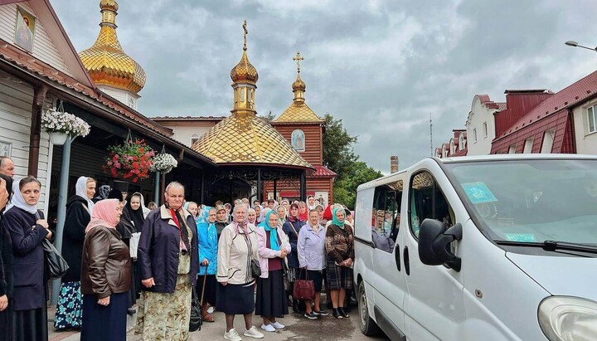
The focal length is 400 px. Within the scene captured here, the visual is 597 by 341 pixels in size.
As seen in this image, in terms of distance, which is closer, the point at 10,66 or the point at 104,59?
the point at 10,66

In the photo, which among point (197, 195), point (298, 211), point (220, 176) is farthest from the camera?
point (197, 195)

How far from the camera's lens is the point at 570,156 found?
10.6 ft

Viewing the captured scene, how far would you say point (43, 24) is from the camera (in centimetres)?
1091

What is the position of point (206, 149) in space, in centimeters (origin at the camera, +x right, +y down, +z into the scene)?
(-398, -89, 1733)

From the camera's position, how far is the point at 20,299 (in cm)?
346

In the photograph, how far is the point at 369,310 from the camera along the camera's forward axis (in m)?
5.14

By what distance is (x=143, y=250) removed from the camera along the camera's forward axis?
4160 millimetres

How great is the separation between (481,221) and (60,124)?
263 inches

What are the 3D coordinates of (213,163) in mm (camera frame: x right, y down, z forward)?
(-3192, -280, 15125)

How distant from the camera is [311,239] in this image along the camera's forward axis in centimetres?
653

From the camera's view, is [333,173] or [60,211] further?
[333,173]

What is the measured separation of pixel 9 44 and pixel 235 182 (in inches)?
575

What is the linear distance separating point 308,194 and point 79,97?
76.7 feet

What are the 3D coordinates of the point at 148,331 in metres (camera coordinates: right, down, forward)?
(-1.55, 1.66, 4.15)

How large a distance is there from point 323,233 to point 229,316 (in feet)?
7.30

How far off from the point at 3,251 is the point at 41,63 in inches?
342

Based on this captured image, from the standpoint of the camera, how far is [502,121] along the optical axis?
27672 millimetres

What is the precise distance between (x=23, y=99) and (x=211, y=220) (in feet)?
13.7

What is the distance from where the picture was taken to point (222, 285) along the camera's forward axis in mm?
5316

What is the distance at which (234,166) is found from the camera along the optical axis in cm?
1630

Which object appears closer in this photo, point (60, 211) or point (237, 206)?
point (237, 206)

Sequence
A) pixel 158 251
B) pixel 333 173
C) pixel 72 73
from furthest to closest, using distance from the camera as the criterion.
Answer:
pixel 333 173 > pixel 72 73 > pixel 158 251
